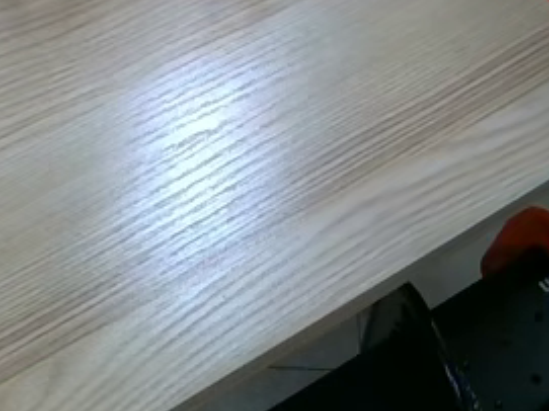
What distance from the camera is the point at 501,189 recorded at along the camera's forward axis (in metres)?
0.302

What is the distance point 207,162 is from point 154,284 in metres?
0.054

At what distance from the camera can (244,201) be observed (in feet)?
0.957

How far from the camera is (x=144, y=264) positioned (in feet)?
0.903

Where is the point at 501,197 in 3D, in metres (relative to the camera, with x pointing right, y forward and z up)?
(0.081, 0.300, 0.002)

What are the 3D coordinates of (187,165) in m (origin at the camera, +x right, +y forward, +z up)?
(-0.033, 0.299, 0.015)

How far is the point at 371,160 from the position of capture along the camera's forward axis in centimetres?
30.5

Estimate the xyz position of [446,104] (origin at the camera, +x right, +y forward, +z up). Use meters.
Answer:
(0.066, 0.322, 0.039)

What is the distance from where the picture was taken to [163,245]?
11.00 inches

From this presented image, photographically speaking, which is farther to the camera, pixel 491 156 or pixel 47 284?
pixel 491 156

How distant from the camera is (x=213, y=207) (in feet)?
0.950

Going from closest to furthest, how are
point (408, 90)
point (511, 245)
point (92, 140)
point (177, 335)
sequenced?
point (177, 335) → point (92, 140) → point (408, 90) → point (511, 245)

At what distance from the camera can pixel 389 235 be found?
0.946ft

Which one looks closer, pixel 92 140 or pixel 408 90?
pixel 92 140

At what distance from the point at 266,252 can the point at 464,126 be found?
0.095 m

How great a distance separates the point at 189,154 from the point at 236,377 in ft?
0.291

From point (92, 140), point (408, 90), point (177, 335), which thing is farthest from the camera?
point (408, 90)

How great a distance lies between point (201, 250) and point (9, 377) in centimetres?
7.9

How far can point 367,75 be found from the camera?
327 millimetres

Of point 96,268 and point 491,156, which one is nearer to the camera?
point 96,268

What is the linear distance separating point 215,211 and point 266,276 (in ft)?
0.103

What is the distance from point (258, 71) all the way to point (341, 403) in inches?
9.71

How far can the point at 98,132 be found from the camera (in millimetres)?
304
